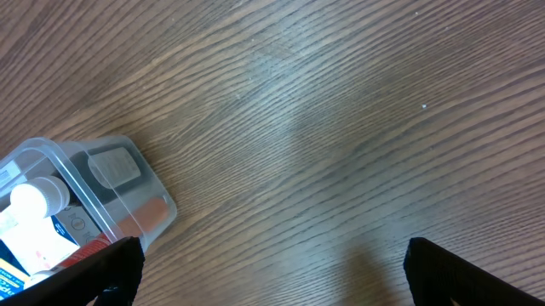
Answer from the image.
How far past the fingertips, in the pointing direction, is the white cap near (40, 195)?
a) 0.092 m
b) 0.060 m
a)

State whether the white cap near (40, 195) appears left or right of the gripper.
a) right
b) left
b)

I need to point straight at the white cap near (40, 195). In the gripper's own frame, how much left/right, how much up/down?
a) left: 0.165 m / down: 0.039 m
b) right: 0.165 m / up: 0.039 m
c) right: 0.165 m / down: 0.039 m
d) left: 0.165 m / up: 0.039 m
a)

